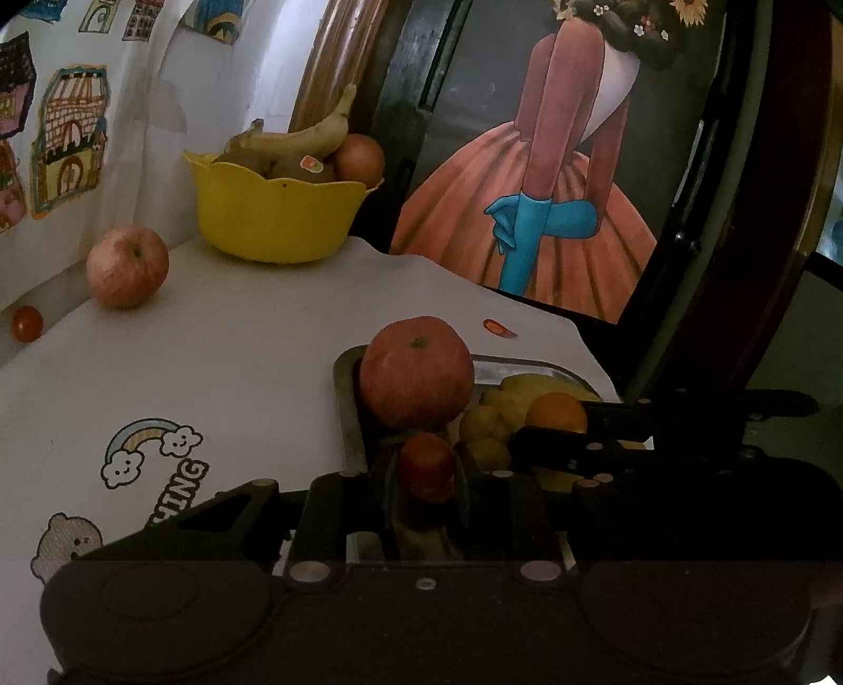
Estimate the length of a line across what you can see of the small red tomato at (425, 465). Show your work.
True size ≈ 2.4 cm
Edges: (409, 490), (443, 439)
Size in the image = √((443 - 409)² + (490 - 439)²) = 61 px
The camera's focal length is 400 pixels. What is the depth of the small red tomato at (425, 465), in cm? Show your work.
Distance from the camera = focal length · true size / size in the image = 400 · 2.4 / 61 = 15.7 cm
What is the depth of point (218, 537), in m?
0.065
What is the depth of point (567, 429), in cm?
17.5
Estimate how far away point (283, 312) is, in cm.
30.5
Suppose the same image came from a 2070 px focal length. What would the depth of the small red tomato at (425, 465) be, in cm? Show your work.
Distance from the camera = focal length · true size / size in the image = 2070 · 2.4 / 61 = 81.4 cm
